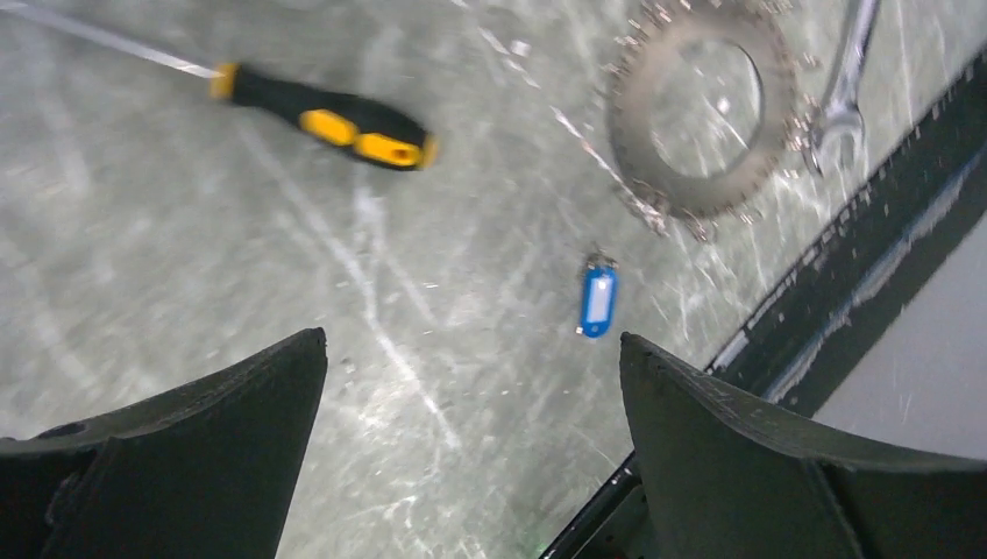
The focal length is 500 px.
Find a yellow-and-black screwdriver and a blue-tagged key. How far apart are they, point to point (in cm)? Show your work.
Yellow-and-black screwdriver: at (350, 121), depth: about 23.8 cm
Blue-tagged key: at (601, 267), depth: about 32.7 cm
Gap across the image: about 15.3 cm
Depth gap = 32.7 - 23.8 = 8.9 cm
Total distance = sqrt(gap across the image^2 + depth gap^2) = sqrt(15.3^2 + 8.9^2) = 17.7 cm
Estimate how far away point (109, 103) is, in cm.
23.1
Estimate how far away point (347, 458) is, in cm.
31.0
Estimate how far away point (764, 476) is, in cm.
7.0
